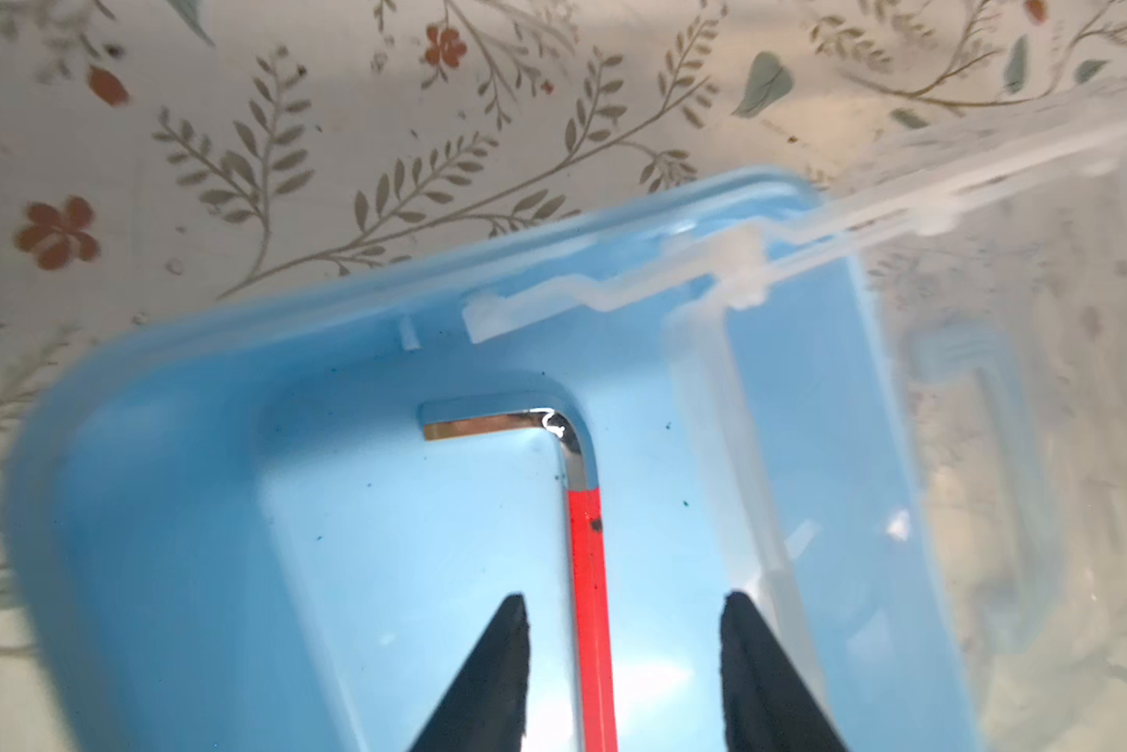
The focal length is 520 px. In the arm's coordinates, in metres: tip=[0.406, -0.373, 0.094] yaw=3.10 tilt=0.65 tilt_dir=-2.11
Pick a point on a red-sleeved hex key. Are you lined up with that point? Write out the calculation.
Red-sleeved hex key: at (592, 586)
Spot straight below the gripper: (537, 525)
Offset right in the image ≈ 0.017 m
Offset up in the image ≈ -0.018 m
Image right, in the arm's axes = (cos(yaw), sin(yaw)) = (cos(3.10), sin(3.10)) = (-0.999, 0.042)
Image up, in the arm's axes = (-sin(yaw), cos(yaw)) = (-0.042, -0.999)
Move = offset right × image right + offset up × image up = 0.017 × (-0.999, 0.042) + (-0.018) × (-0.042, -0.999) = (-0.016, 0.019) m
Target = tip + move = (0.406, -0.373) + (-0.016, 0.019) = (0.390, -0.354) m
Length of the move = √((-0.016)² + 0.019²) = 0.025 m
Lined up (within 0.02 m)? 0.025 ≥ 0.02, so no
